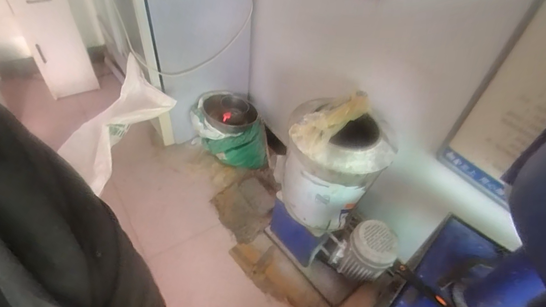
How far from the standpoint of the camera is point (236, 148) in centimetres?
179.5

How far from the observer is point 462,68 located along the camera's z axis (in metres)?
1.16

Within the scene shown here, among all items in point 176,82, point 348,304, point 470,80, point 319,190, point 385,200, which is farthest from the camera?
point 176,82

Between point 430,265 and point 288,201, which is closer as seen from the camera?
point 430,265

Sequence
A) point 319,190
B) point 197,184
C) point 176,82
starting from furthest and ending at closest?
1. point 197,184
2. point 176,82
3. point 319,190

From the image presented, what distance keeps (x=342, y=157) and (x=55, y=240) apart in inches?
32.31

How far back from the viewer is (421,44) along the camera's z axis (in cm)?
106.9

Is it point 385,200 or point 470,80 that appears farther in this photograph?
point 385,200

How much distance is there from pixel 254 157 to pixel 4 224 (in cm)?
166.5

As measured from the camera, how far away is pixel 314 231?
1279 millimetres

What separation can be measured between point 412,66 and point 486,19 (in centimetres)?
30.7

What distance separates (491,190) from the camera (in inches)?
36.28

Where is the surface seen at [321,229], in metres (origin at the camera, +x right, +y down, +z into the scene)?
(0.199, 0.312, 1.251)

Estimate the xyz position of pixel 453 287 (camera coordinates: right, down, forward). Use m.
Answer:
(0.432, 0.320, 0.729)

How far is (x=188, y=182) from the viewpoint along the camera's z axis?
6.376 ft

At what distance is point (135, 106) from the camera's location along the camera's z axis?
178.4 cm

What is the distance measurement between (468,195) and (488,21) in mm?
638

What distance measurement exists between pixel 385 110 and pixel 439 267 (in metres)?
0.91

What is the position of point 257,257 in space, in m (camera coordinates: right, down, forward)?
(-0.077, 0.522, 1.532)

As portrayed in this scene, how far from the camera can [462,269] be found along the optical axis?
0.76m

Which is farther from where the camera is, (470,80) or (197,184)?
(197,184)

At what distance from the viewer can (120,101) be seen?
187.6 cm

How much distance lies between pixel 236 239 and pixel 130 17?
1.28 meters
